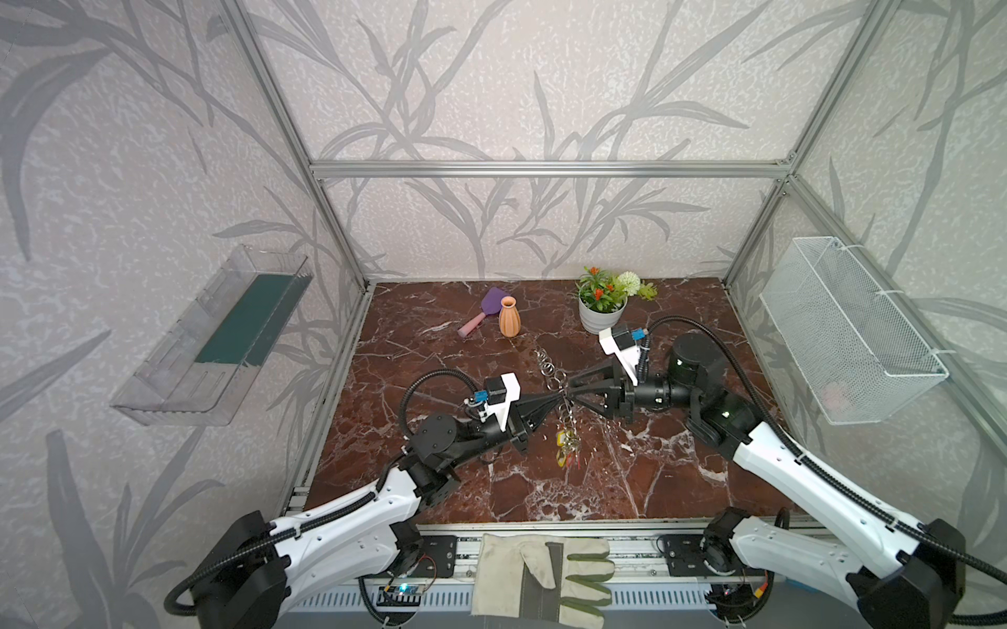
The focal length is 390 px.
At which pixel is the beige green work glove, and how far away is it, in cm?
(518, 580), 72.4 cm
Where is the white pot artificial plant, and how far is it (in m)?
(602, 297), 0.988 m
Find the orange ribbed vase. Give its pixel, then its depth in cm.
(510, 322), 103.4 cm
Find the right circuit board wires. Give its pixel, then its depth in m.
(736, 603), 0.724 m
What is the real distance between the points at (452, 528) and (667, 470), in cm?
48.5
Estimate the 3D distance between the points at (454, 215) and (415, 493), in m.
0.76
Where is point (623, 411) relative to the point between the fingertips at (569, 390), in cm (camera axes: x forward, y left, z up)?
-4.8, -7.6, -2.2
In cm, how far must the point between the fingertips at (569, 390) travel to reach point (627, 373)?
10.1
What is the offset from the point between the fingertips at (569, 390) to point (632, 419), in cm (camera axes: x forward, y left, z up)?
-4.9, -8.9, -3.3
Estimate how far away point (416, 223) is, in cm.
110.8
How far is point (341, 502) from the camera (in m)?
0.50
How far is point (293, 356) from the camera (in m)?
0.93
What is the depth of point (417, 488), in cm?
56.1
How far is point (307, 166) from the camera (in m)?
0.93
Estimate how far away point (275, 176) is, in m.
0.86
